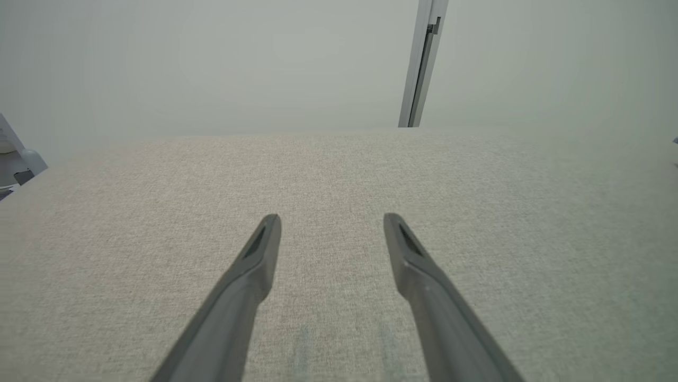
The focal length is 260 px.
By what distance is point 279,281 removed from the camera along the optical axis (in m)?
0.176

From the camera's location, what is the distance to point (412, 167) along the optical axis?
0.288m

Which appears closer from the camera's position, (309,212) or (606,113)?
(309,212)

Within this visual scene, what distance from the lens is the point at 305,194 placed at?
0.818 feet

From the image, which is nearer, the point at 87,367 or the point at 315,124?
the point at 87,367

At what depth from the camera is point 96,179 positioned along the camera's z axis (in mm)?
286

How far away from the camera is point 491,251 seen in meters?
0.196

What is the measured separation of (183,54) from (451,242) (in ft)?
1.830

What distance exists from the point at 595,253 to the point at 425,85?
49.8cm

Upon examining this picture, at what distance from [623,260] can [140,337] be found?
341mm

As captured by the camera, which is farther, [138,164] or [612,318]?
[138,164]

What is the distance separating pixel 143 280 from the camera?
0.177 metres

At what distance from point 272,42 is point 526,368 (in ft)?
1.869

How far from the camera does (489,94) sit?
628 millimetres

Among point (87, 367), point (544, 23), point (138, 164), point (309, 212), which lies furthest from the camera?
point (544, 23)

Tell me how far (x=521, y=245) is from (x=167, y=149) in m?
0.409

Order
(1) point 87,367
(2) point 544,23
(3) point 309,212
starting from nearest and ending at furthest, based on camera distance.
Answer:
1. (1) point 87,367
2. (3) point 309,212
3. (2) point 544,23

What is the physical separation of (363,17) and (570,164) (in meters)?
0.416

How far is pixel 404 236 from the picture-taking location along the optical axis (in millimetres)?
89

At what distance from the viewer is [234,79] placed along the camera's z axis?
0.533m

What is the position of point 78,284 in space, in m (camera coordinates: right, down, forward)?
(-0.181, 0.070, 0.175)

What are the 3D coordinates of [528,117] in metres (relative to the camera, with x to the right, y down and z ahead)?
(0.500, -0.175, 0.669)

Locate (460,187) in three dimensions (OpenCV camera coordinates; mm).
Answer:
(122, 2, 258)
